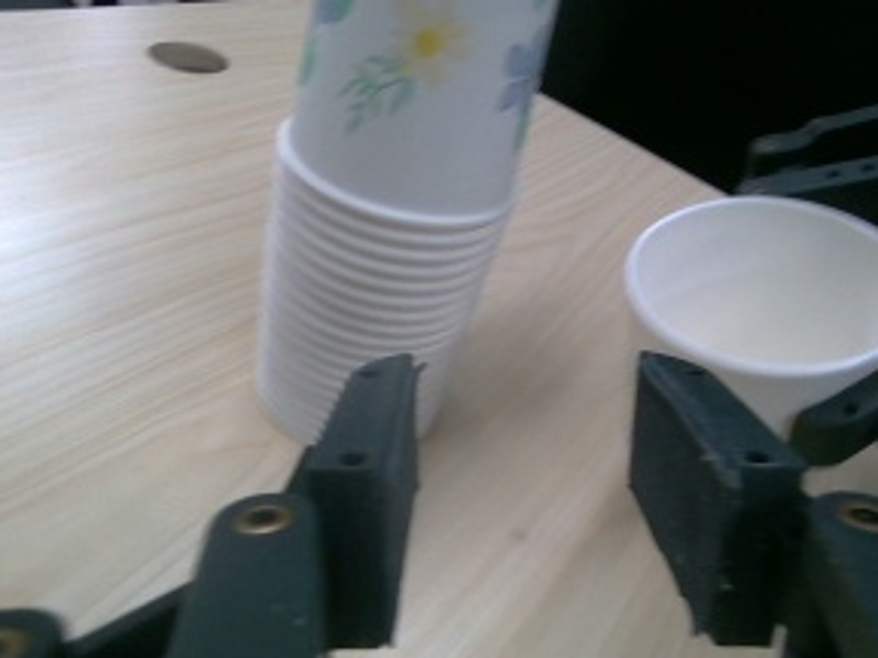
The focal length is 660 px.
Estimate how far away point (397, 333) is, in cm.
20.5
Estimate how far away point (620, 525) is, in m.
0.253
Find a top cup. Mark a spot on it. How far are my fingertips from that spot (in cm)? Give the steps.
Where the fingertips would meet: pixel (520, 409), depth ≈ 11.4 cm
Top cup: pixel (422, 68), depth ≈ 15.5 cm
Ahead = object depth - fingertip depth = 15.5 - 11.4 = 4.1 cm
Right of the fingertips ≈ -1.9 cm
Down from the fingertips ≈ -7.8 cm
Total distance = √(ahead² + right² + down²) = √(4.1² + (-1.9)² + (-7.8)²) = 9.0 cm
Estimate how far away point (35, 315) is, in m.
0.250
